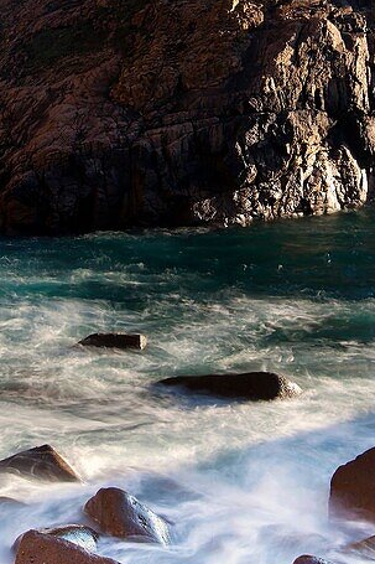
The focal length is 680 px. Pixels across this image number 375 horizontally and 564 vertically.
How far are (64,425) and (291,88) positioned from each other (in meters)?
27.8

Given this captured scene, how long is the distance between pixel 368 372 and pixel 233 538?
20.2 ft

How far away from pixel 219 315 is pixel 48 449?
8839 millimetres

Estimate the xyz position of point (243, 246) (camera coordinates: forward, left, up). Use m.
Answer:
(26.76, -2.11, 1.48)

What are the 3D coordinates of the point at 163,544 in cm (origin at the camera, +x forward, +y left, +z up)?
(664, 23, -225)

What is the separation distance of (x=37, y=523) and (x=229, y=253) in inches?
747

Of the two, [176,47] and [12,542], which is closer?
[12,542]

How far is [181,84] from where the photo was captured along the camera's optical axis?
3318 centimetres

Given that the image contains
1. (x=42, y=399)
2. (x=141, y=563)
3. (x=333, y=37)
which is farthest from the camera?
(x=333, y=37)

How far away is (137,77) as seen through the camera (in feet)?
111

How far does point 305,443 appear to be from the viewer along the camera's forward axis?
9.40 m

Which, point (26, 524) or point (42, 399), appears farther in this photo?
point (42, 399)

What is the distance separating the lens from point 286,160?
112 feet

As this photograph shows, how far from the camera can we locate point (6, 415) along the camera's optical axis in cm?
1011

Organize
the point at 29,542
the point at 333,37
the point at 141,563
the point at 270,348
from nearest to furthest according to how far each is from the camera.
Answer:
the point at 29,542
the point at 141,563
the point at 270,348
the point at 333,37

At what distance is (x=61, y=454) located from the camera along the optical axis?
8520 mm

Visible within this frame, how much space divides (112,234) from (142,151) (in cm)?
410

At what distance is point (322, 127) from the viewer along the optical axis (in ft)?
119

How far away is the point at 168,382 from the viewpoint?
11.6 meters

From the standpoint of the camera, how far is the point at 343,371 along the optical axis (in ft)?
41.0

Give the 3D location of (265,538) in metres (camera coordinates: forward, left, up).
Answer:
(7.00, -0.69, -2.29)

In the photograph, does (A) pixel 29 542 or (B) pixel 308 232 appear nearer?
(A) pixel 29 542

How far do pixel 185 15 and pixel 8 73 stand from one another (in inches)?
466
